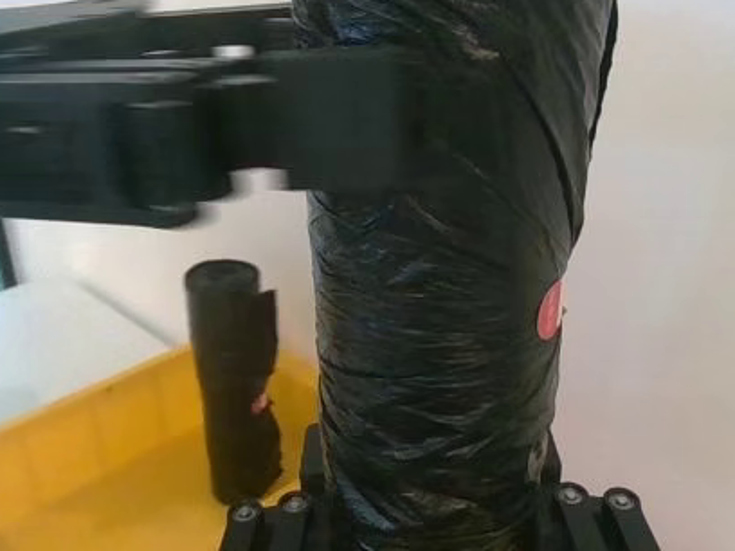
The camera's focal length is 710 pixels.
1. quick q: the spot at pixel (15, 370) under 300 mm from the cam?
No.
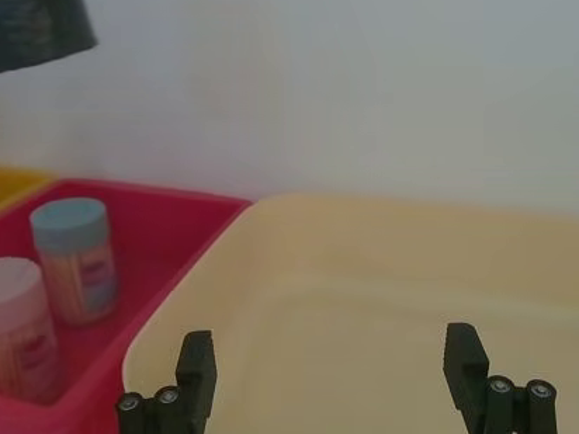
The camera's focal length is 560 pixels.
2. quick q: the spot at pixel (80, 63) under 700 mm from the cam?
Yes.
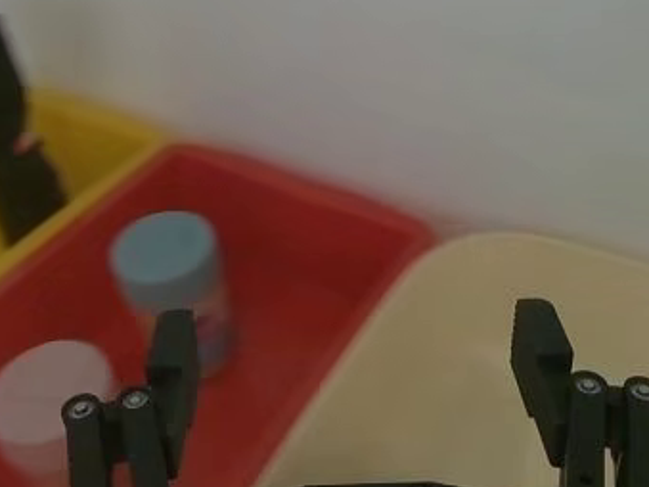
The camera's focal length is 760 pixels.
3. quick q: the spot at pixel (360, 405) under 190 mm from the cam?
No.
